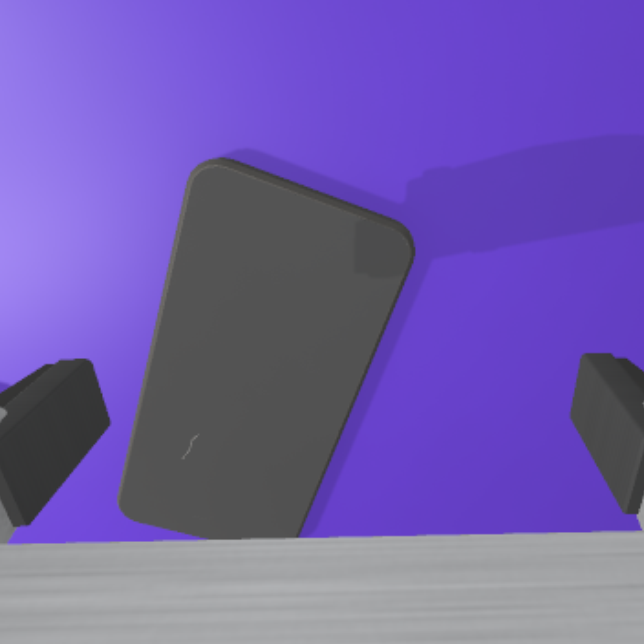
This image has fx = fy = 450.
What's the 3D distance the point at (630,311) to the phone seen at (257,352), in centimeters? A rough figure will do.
13
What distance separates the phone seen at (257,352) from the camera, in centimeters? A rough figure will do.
16
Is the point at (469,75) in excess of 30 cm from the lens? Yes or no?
No.
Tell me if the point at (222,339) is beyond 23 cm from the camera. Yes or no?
No.
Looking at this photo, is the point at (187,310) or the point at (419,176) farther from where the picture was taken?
point at (187,310)
